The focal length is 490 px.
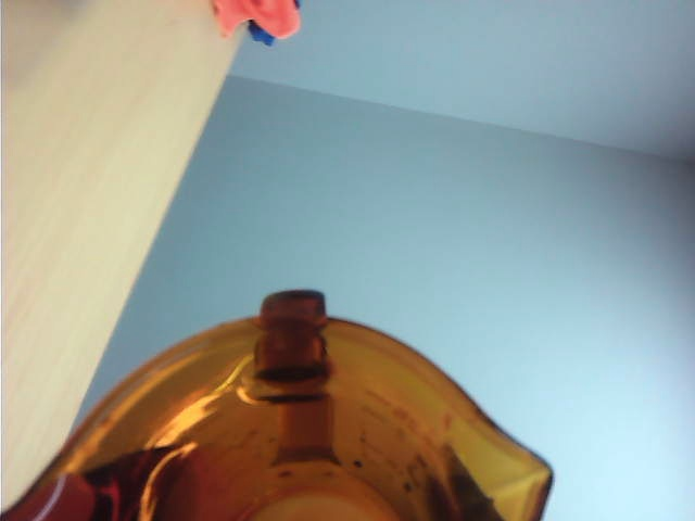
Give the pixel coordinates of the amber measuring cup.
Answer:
(294, 435)

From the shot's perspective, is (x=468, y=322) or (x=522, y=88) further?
(x=522, y=88)

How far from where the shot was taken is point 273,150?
218.1 cm

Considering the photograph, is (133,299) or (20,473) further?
(133,299)

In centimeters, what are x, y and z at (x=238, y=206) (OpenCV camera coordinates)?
(-47.0, -21.3, 201.2)

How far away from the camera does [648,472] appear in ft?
5.559

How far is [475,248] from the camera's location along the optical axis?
206.2cm

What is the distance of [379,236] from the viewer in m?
2.032

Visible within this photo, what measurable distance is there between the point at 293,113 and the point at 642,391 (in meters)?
1.844

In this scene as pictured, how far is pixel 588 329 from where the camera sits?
1934 millimetres

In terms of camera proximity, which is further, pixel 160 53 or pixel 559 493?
pixel 559 493

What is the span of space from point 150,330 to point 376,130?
1.316 meters

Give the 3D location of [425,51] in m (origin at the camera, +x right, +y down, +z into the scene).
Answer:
(0.304, -0.885, 2.113)

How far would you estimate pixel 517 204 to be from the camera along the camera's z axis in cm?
220.2

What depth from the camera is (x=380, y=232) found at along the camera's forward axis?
2039 mm

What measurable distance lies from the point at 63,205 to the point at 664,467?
1.986 m

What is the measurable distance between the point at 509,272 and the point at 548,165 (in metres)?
0.654

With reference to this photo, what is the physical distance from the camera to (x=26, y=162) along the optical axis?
402mm
